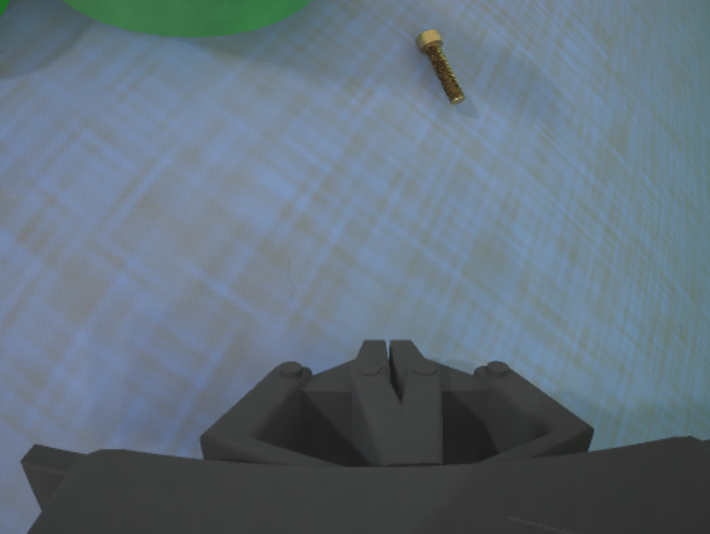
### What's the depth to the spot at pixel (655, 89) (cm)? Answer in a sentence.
The distance between the lens and the spot at pixel (655, 89) is 25.7 centimeters.

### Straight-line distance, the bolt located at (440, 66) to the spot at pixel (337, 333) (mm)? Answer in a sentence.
Measured in 3D, the distance from the bolt located at (440, 66) to the spot at pixel (337, 333) is 101 millimeters.

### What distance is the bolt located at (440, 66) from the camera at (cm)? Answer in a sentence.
The bolt located at (440, 66) appears at a camera distance of 15.7 centimeters.

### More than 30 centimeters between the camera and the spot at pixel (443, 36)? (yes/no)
No

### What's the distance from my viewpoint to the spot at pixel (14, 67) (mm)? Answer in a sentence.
The spot at pixel (14, 67) is at a depth of 100 millimeters.

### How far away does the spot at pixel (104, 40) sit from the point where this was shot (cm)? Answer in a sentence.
The spot at pixel (104, 40) is at a depth of 11.3 centimeters.

